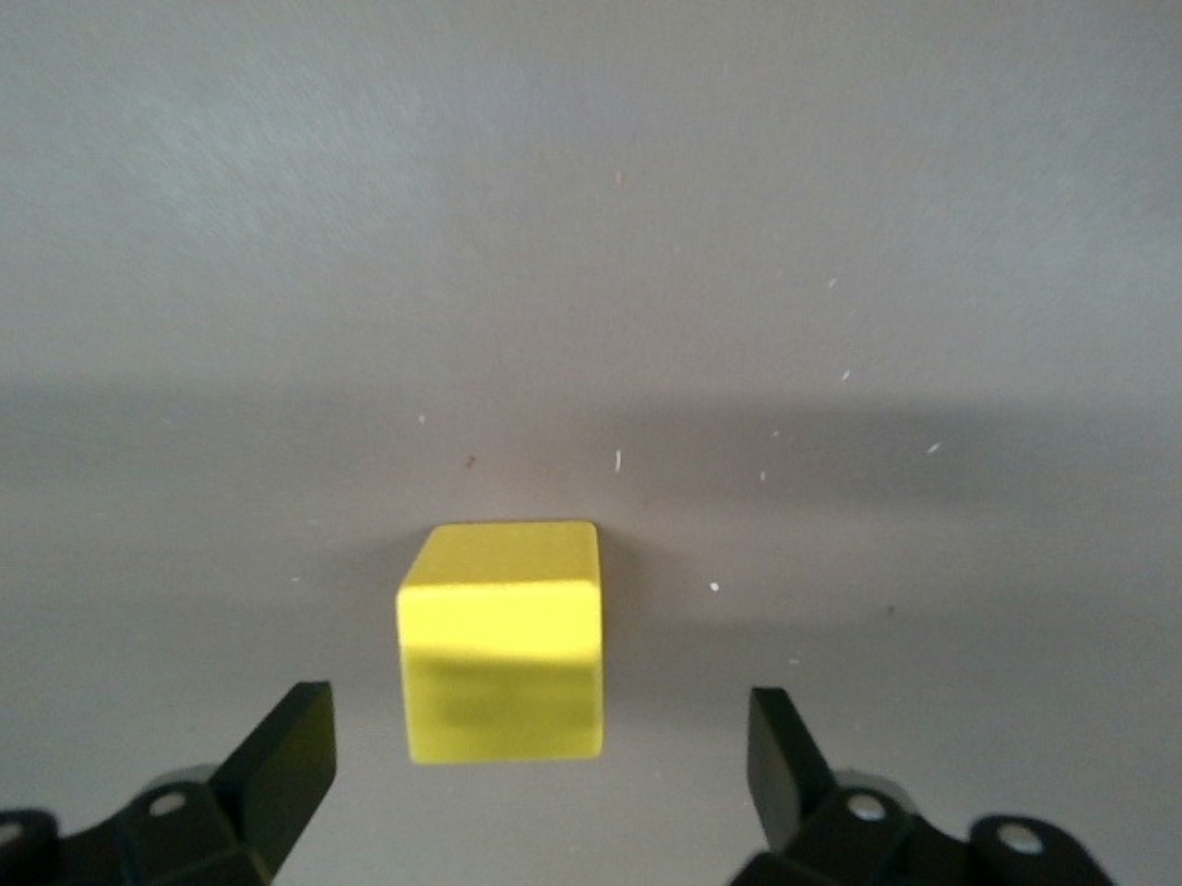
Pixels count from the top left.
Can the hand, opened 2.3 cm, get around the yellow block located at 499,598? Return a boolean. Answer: False
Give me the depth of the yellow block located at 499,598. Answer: 0.172 m
